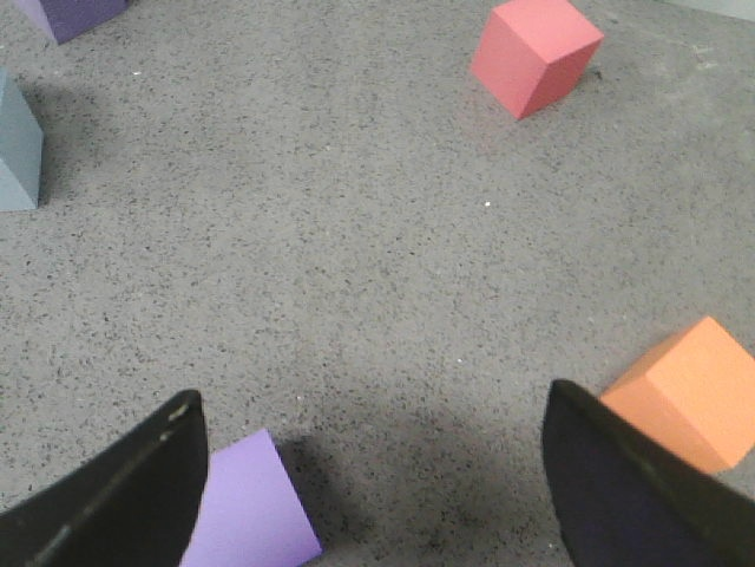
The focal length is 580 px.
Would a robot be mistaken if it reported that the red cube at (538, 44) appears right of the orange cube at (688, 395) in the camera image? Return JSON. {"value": "yes"}
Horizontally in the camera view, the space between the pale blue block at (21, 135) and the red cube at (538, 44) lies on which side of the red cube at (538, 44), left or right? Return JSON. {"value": "left"}
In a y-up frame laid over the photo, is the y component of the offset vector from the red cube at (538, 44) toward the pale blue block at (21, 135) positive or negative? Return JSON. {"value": "negative"}
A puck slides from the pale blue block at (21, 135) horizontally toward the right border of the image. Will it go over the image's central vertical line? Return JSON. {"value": "yes"}
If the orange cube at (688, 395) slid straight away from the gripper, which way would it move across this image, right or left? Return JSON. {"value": "right"}
